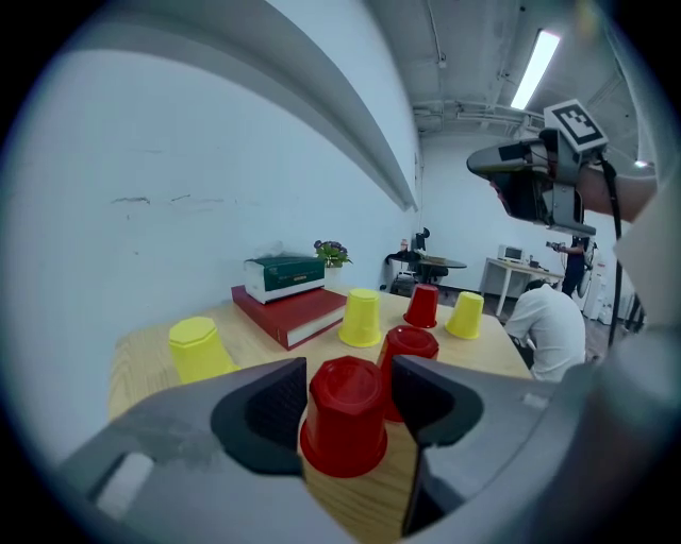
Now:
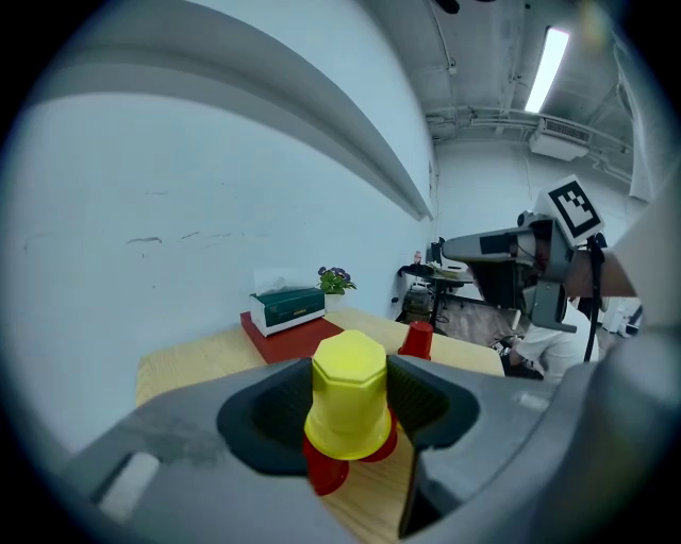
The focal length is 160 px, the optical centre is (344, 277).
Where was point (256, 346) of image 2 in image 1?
[252, 317]
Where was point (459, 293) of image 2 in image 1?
[443, 282]
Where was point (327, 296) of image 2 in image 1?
[325, 267]
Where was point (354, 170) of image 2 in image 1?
[346, 152]
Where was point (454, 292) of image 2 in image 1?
[439, 281]
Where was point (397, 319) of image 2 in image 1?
hidden
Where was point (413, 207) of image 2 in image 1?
[399, 197]
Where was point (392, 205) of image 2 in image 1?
[380, 192]
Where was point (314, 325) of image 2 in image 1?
[314, 295]
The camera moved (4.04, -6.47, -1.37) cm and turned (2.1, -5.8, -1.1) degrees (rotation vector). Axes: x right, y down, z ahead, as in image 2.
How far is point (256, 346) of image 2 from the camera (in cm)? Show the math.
In image 1: (252, 317)
Lens distortion: too large to triangulate
Depth by eye ≈ 30.2 cm
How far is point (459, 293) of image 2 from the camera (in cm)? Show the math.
In image 1: (443, 282)
Lens distortion: too large to triangulate
Depth by eye ≈ 271.2 cm
